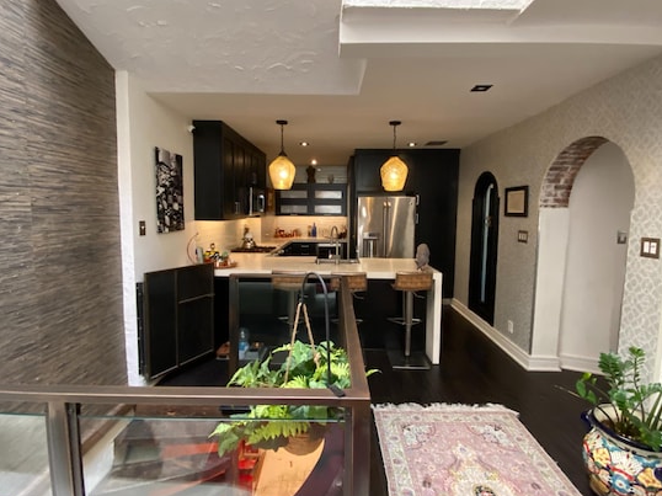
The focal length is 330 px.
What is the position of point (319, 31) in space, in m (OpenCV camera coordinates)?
(-0.07, -1.37, 2.06)

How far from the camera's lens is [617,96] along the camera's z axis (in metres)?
2.31

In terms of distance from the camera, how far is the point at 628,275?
7.56 feet

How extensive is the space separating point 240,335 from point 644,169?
3529 millimetres

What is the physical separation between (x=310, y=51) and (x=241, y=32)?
0.46 meters

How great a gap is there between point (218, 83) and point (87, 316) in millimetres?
1949

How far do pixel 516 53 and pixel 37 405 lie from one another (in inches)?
104

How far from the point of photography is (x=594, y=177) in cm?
308

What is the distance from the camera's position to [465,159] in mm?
5044

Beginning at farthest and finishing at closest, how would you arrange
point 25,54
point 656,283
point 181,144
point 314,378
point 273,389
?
point 181,144 → point 656,283 → point 25,54 → point 314,378 → point 273,389

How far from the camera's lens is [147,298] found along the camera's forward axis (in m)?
2.76

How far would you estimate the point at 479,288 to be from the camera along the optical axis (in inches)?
186

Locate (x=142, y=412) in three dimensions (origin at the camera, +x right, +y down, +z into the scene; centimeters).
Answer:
(-62, 54, 112)

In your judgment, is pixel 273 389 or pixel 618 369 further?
pixel 618 369

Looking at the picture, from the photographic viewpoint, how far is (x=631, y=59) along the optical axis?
2080 mm

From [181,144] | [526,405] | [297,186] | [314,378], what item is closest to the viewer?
[314,378]

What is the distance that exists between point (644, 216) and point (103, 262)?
12.2ft

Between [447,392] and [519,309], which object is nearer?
[447,392]

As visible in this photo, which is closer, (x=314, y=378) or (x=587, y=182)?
(x=314, y=378)

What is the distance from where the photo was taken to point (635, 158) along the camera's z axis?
2198 millimetres

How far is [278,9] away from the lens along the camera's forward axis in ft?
6.22

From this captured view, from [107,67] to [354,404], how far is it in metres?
2.86

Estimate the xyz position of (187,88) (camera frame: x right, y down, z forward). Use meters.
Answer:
(-1.17, -1.31, 2.68)
